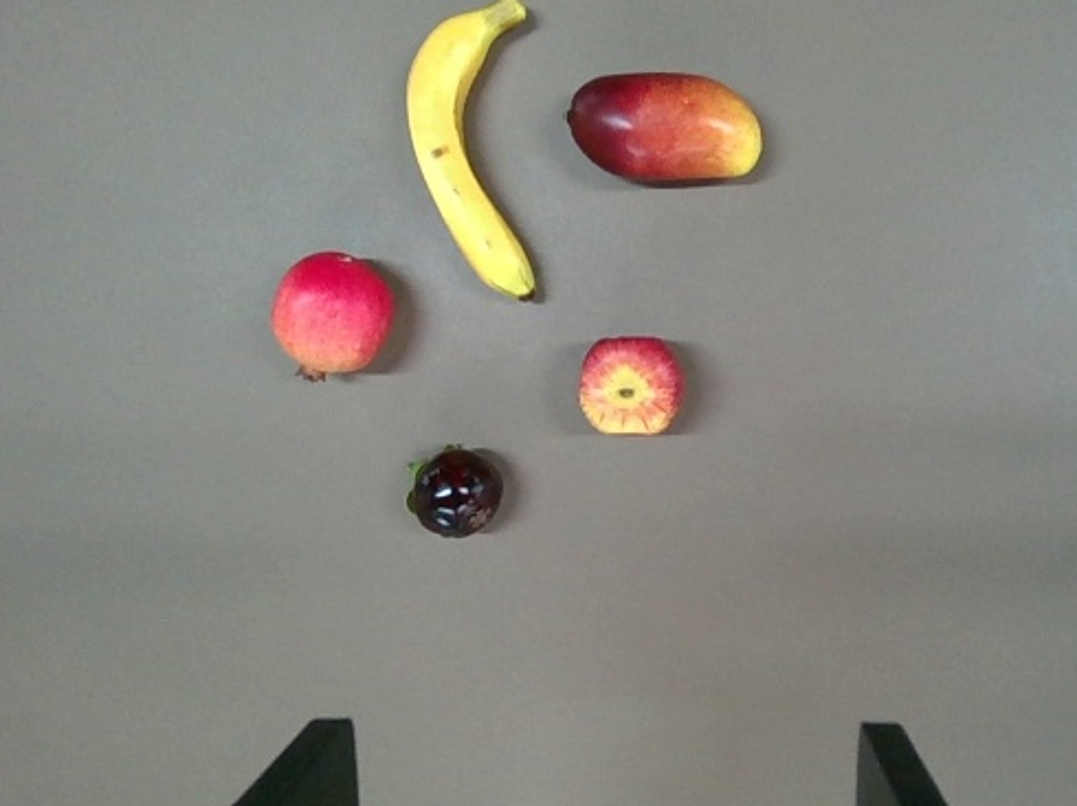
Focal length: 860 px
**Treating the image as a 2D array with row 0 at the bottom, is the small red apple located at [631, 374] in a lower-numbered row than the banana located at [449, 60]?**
Yes

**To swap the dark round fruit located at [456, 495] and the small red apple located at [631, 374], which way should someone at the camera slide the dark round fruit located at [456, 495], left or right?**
Right

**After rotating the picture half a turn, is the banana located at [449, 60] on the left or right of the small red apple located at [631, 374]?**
Right

